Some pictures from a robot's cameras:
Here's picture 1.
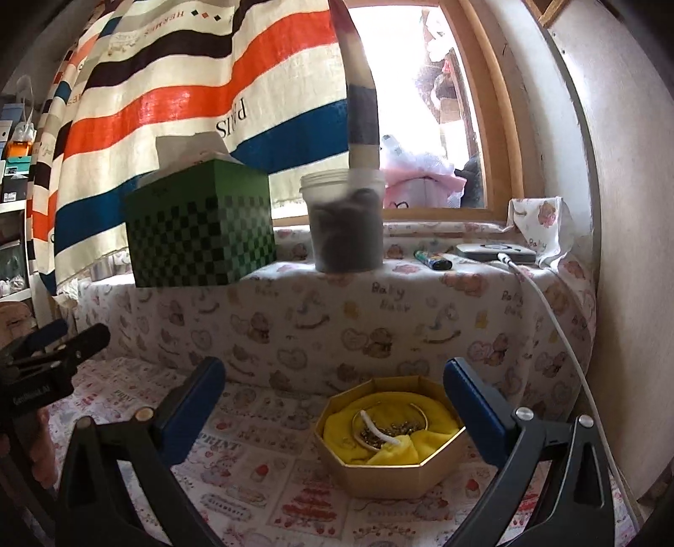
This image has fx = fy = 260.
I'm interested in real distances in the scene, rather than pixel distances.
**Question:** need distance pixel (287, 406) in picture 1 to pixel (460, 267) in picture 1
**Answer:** around 23.7 centimeters

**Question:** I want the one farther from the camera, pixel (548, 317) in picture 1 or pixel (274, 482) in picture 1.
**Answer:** pixel (548, 317) in picture 1

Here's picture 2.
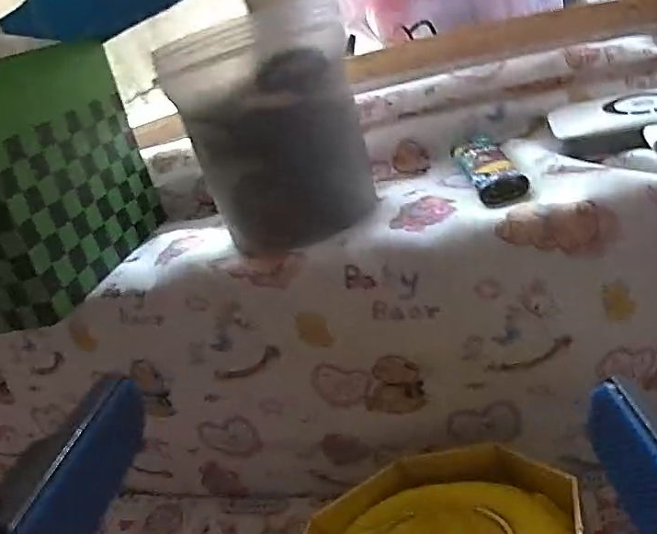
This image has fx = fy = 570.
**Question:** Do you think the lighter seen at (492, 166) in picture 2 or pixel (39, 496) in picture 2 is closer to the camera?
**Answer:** pixel (39, 496) in picture 2

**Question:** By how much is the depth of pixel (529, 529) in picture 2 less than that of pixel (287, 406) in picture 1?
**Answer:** 6.3 centimeters

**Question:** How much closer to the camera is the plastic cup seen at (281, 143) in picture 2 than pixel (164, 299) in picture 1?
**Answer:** 6.2 centimeters

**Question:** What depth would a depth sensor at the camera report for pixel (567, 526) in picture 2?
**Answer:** around 19.6 centimeters

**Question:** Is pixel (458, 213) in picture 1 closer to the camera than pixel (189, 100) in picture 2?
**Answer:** nope

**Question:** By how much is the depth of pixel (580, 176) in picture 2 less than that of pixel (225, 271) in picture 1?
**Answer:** 3.3 centimeters

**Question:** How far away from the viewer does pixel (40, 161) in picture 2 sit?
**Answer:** around 25.7 centimeters

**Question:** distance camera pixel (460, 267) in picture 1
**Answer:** around 23.3 centimeters

